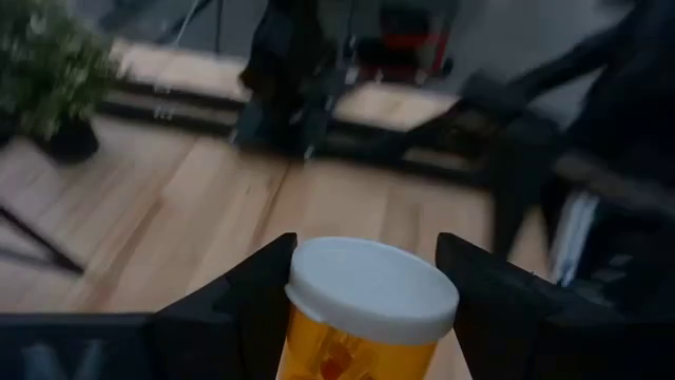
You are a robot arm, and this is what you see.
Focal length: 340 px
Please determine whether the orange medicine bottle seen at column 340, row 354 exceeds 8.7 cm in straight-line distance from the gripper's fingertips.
Nope.
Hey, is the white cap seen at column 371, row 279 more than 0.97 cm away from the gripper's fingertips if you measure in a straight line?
Yep.
